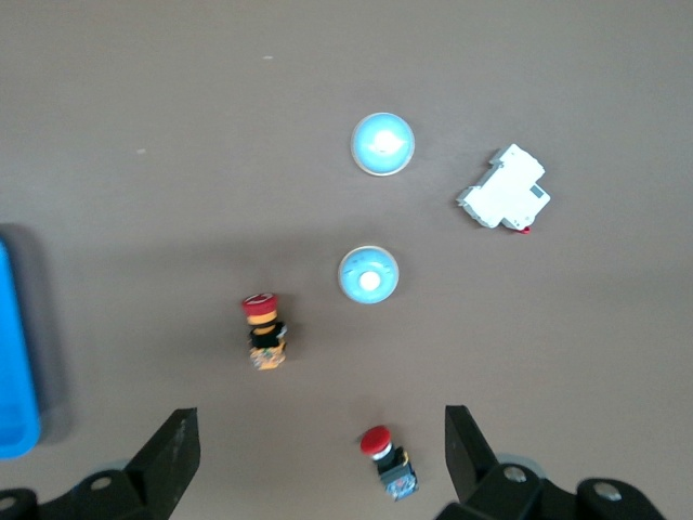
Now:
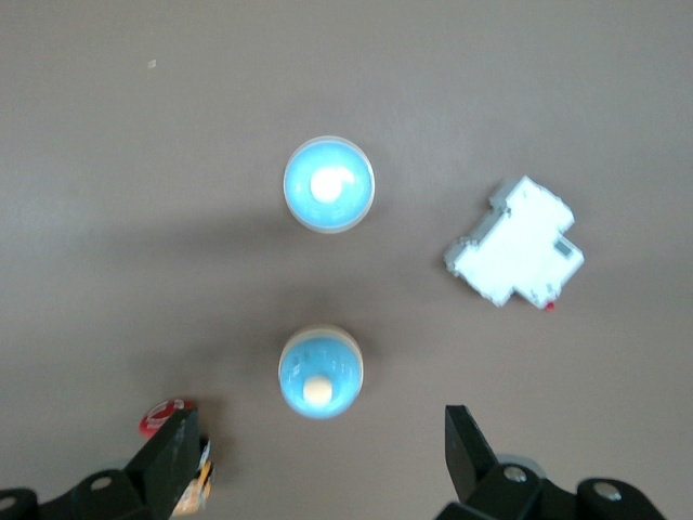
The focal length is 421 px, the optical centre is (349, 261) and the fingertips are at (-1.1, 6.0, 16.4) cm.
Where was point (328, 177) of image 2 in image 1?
[385, 137]
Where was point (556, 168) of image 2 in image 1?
[535, 142]
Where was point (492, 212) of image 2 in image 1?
[490, 168]
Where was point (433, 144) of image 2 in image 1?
[453, 121]
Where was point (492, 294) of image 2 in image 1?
[488, 222]
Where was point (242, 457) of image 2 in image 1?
[307, 338]
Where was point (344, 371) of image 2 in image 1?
[387, 270]
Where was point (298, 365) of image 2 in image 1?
[354, 266]
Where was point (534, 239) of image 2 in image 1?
[518, 185]
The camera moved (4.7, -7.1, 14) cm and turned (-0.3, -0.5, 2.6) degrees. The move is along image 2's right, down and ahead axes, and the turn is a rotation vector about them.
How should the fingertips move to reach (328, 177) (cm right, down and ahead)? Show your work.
Same point in image 1: (385, 137)
Lens distortion: small
Without the rotation = (385, 137) rotated by (0.3, 0.5, -2.6) degrees = (383, 133)
Disparity in x = 383 − 328 = 55 px
Pixels from centre = 383 − 349 = 34 px
Depth = (focal length × move right − pixels from centre × move ahead) / disparity = (421 × 4.7 − 34 × 14) / 55 = (1978.7 − 476) / 55 = 1502.7 / 55 = 27.3 cm
Right of the camera = (x − centre x) × depth / focal length = (328 − 349) × 27.3 / 421 = -1.4 cm
Down from the camera = (y − centre y) × depth / focal length = (177 − 261) × 27.3 / 421 = -5.4 cm
Offset = (right, down, depth) − fingertips = (-1.4, -5.4, 27.3) − (-1.1, 6.0, 16.4) = (-0.3, -11.4, 10.9) cm
Would closing now pinch that exact spot? no
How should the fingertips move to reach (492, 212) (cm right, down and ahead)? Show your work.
Same point in image 1: (490, 168)
Lens distortion: small
Without the rotation = (490, 168) rotated by (0.3, 0.5, -2.6) degrees = (490, 159)
Disparity in y = 159 − 212 = -53 px
Pixels from centre = 159 − 261 = -102 px
Depth = (focal length × move down − pixels from centre × move ahead) / disparity = (421 × (-7.1) − (-102) × 14) / (-53) = (-2989.1 − (-1428)) / (-53) = -1561.1 / (-53) = 29.5 cm
Right of the camera = (x − centre x) × depth / focal length = (492 − 349) × 29.5 / 421 = 10.0 cm
Down from the camera = (y − centre y) × depth / focal length = (212 − 261) × 29.5 / 421 = -3.4 cm
Offset = (right, down, depth) − fingertips = (10.0, -3.4, 29.5) − (-1.1, 6.0, 16.4) = (11.1, -9.4, 13.1) cm
Would closing now pinch that exact spot? no
